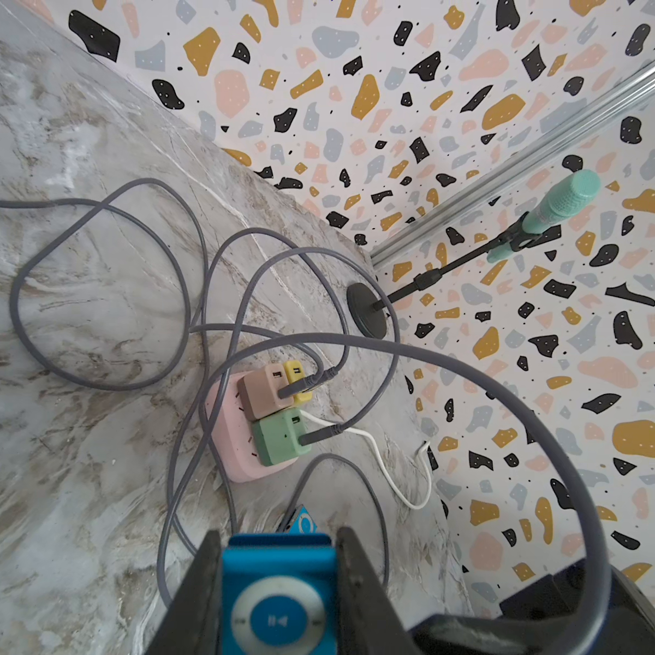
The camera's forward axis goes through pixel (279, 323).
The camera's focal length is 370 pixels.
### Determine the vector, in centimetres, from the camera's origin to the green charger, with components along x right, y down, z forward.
0.4, 7.6, 33.0

